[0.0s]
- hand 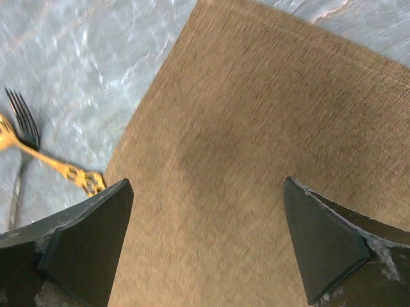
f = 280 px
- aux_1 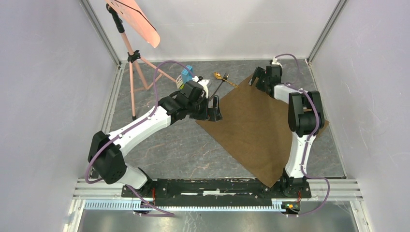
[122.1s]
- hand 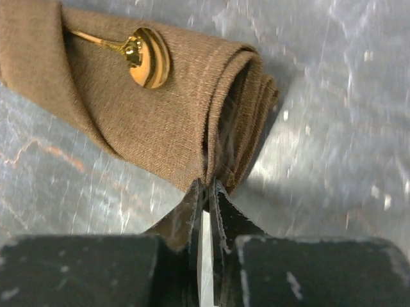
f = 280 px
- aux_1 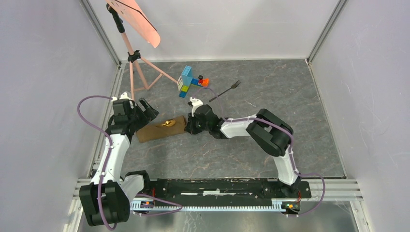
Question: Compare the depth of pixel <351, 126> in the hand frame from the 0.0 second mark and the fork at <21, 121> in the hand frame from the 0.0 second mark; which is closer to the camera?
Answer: pixel <351, 126> in the hand frame from the 0.0 second mark

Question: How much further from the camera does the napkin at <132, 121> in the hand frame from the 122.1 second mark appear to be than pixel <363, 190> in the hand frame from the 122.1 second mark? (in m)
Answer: 0.05

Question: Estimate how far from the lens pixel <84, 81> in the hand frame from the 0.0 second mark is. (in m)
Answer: 0.22

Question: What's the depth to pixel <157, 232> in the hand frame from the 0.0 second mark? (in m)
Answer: 0.20

